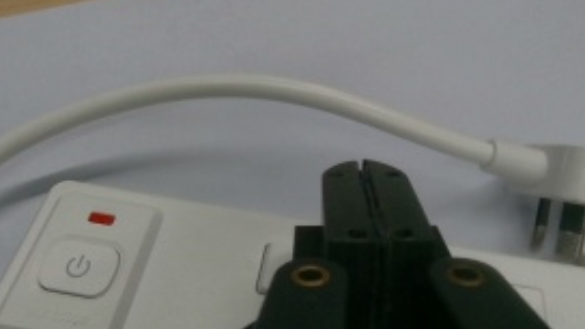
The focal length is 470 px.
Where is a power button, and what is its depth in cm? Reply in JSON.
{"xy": [78, 267], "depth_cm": 11.4}
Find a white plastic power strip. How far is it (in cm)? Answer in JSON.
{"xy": [138, 267], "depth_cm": 11.7}
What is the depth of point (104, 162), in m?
0.17
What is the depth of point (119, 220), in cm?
12.3
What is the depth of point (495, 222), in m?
0.16
